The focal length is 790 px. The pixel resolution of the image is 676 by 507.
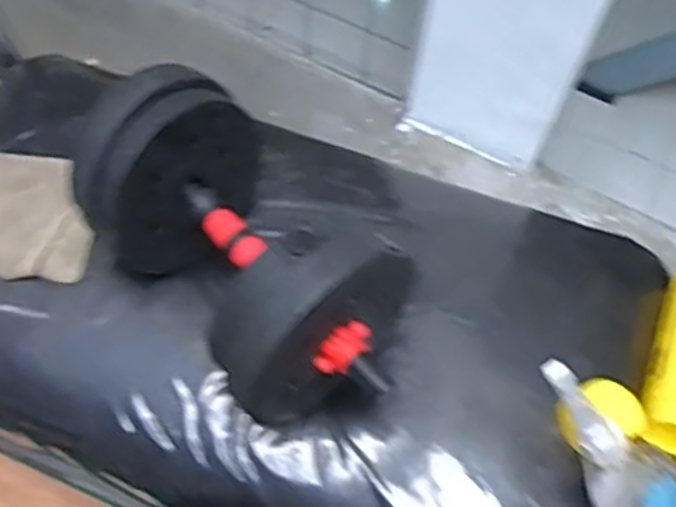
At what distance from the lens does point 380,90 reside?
6.016ft

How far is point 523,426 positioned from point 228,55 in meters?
1.334

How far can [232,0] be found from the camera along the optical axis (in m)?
1.849

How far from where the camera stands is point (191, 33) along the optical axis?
1856 mm

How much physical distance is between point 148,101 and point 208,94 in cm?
6.0

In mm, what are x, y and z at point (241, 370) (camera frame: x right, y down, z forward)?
(-76, 92, 614)

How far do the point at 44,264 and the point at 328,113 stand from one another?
3.763 feet

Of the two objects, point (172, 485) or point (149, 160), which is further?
point (172, 485)

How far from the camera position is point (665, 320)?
807mm

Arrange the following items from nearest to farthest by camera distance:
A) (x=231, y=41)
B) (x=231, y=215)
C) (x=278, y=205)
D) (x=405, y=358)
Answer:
(x=231, y=215)
(x=278, y=205)
(x=405, y=358)
(x=231, y=41)

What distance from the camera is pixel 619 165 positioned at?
192.1 centimetres

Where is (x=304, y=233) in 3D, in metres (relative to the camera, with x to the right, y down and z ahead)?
(-0.027, -0.016, 0.632)

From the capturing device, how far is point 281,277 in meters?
0.613

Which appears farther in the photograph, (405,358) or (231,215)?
(405,358)

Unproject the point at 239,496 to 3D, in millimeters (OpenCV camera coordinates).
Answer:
(-101, 250, 798)

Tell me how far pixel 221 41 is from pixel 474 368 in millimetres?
1205

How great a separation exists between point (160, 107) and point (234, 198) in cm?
14.5

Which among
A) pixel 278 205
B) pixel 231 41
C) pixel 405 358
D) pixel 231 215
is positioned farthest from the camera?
pixel 231 41

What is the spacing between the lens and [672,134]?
2195 millimetres

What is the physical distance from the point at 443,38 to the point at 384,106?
30.4cm

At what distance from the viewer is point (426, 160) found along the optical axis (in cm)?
167.0

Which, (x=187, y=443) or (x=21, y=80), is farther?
(x=21, y=80)

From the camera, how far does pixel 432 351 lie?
100.6cm
